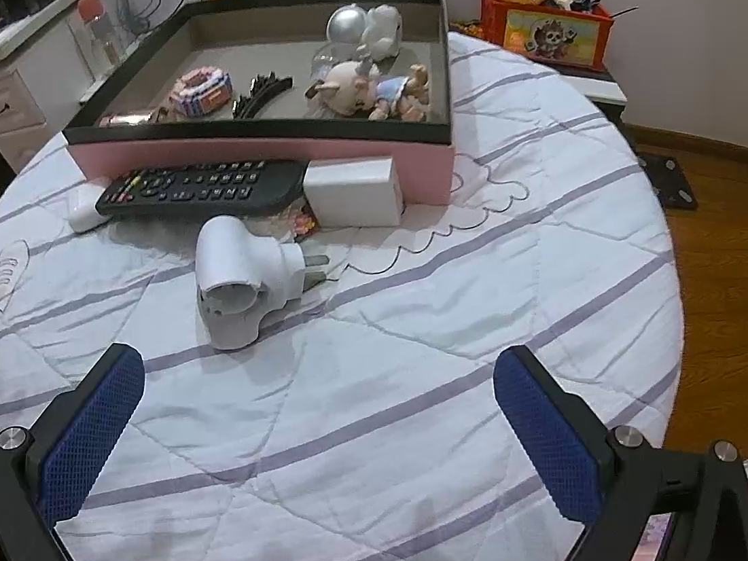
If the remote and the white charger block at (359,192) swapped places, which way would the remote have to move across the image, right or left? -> right
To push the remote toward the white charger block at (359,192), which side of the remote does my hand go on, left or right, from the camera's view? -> left
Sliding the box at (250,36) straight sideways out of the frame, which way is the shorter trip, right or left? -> left
